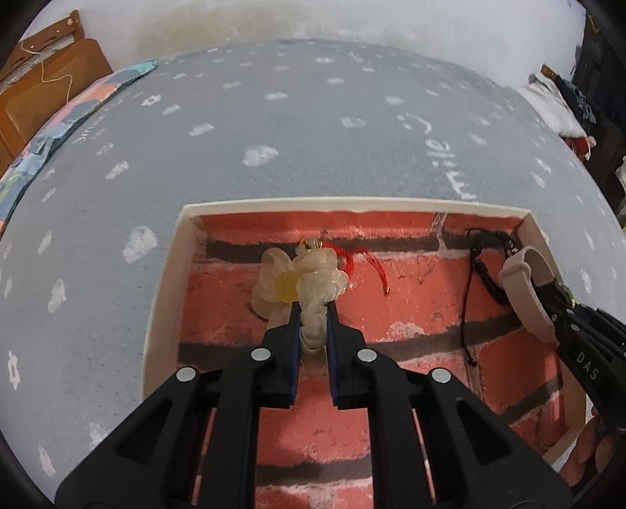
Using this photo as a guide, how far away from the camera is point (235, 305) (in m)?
0.155

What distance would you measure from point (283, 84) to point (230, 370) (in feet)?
1.603

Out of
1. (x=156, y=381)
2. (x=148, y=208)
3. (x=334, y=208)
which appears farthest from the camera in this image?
(x=148, y=208)

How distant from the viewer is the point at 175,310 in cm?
13.9

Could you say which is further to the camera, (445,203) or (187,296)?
(445,203)

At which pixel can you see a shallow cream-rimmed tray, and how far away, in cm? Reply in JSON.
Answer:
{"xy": [164, 274], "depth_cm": 13.2}

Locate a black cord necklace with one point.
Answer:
(482, 268)

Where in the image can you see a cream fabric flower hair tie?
[308, 282]

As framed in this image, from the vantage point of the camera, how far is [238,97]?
14.00 inches

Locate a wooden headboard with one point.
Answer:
(35, 90)

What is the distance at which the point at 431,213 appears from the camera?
0.591 feet

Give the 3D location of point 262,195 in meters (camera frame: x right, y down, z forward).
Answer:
(-0.046, -0.050, 0.214)

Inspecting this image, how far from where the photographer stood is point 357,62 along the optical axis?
524mm

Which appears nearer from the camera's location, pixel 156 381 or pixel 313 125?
pixel 156 381

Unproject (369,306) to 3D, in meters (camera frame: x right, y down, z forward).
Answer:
(0.038, 0.038, 0.157)

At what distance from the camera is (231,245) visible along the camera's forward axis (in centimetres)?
18.1

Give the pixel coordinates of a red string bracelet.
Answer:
(349, 262)

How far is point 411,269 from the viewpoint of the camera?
0.568ft

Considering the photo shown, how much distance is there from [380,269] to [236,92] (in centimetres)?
41.6

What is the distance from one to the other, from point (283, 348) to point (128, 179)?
0.970ft

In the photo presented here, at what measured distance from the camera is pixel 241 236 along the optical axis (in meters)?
0.184

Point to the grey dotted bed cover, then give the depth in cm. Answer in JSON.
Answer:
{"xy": [273, 129], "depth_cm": 28.4}

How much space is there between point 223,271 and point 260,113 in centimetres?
26.2
